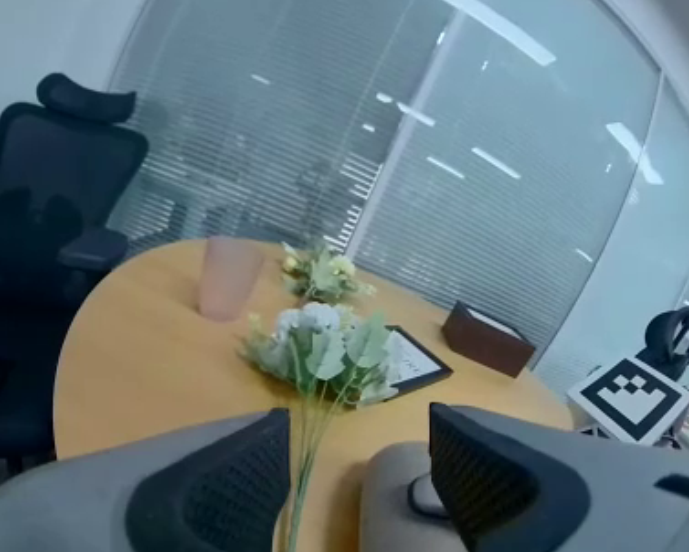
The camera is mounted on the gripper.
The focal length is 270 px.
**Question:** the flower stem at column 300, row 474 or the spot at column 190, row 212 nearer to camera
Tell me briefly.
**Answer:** The flower stem at column 300, row 474 is closer.

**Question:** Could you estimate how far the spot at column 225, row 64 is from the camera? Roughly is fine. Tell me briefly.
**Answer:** Close to 746mm.

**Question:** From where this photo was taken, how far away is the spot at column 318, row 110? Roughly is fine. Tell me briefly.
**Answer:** Roughly 814mm.

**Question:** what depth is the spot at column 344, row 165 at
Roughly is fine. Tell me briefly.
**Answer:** Around 870mm.

